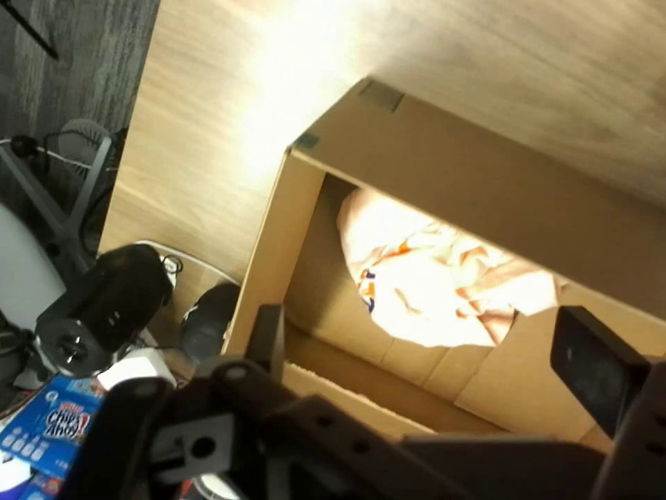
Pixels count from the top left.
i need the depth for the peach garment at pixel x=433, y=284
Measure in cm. Approx. 53 centimetres
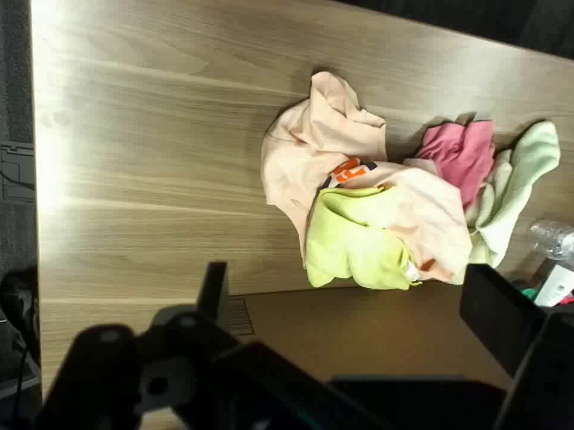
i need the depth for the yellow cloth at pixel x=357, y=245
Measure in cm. Approx. 61 centimetres
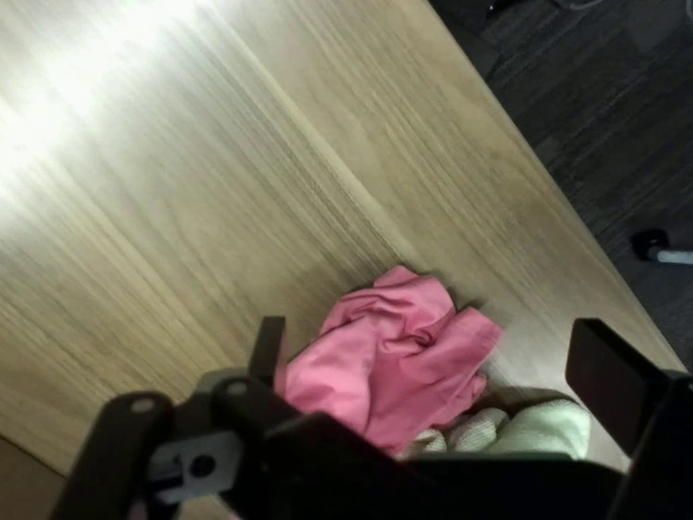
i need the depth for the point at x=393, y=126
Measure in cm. Approx. 36 centimetres
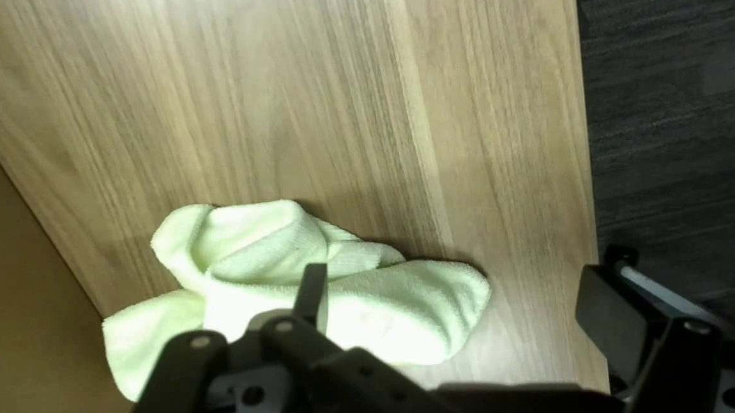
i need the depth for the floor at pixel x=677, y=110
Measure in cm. Approx. 106 centimetres
